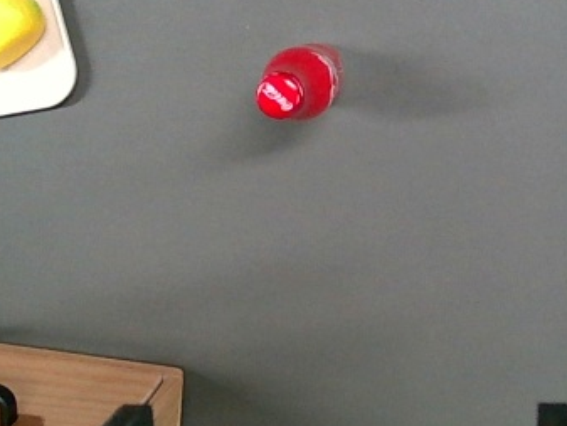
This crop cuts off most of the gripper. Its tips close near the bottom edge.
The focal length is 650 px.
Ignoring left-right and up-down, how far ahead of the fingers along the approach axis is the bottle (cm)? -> About 28.3 cm.
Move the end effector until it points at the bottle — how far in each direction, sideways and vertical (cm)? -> The offset is 4.2 cm left and 9.5 cm up.
